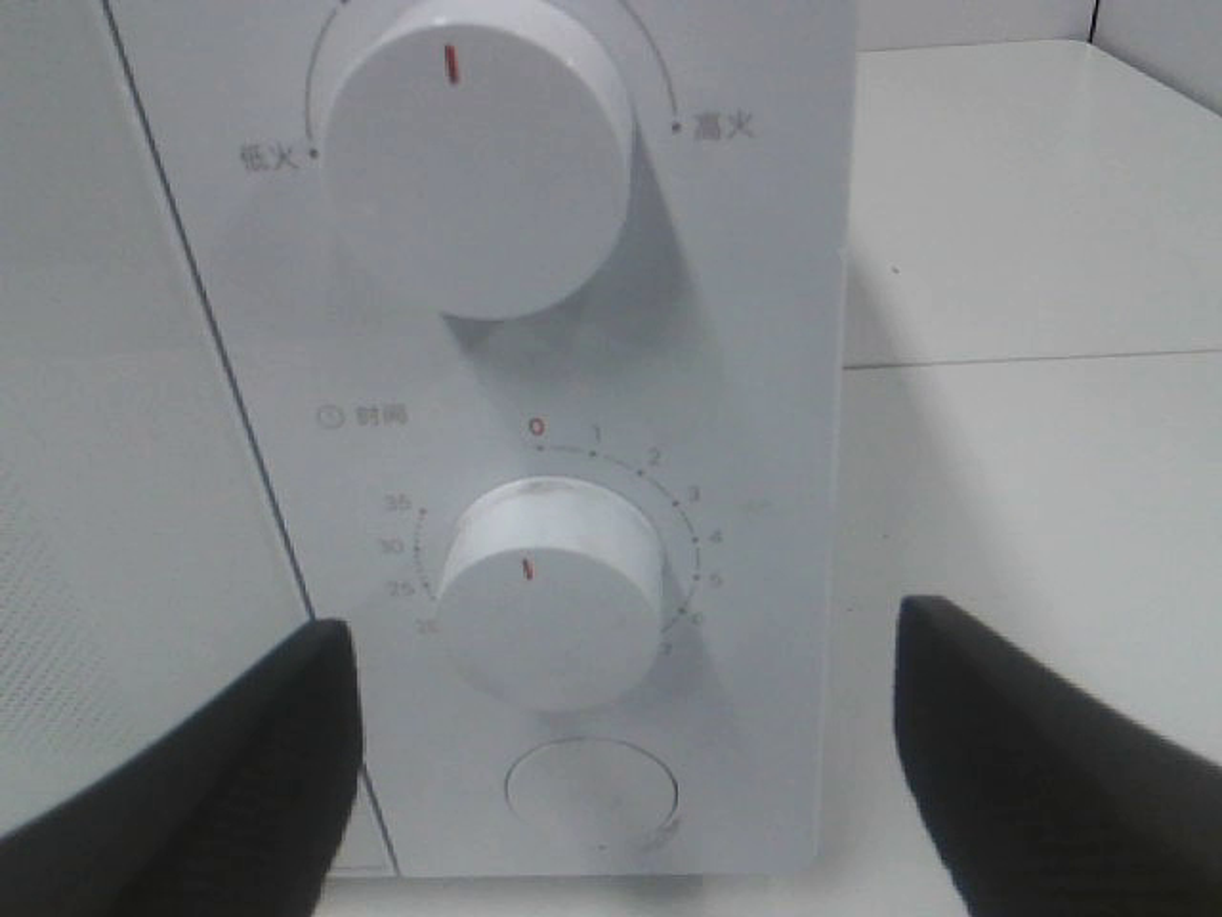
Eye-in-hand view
Please report the distance between the lens and the timer knob at <556, 598>.
about 143 mm
Is the timer knob at <556, 598> more than 20 mm wide, edge to edge? Yes or no?
yes
